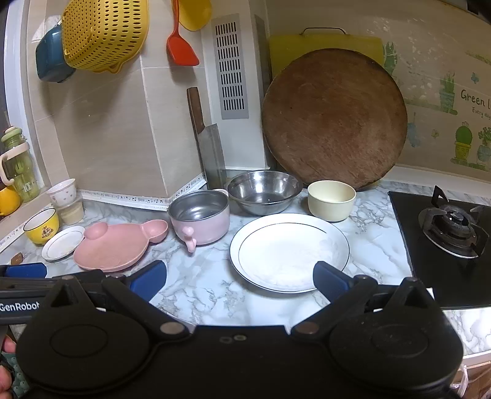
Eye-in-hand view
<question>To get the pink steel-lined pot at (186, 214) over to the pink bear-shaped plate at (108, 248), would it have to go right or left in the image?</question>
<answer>Left.</answer>
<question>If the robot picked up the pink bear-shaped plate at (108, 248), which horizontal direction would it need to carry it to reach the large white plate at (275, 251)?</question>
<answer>Right.</answer>
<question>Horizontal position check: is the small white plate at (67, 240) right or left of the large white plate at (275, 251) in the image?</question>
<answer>Left.</answer>
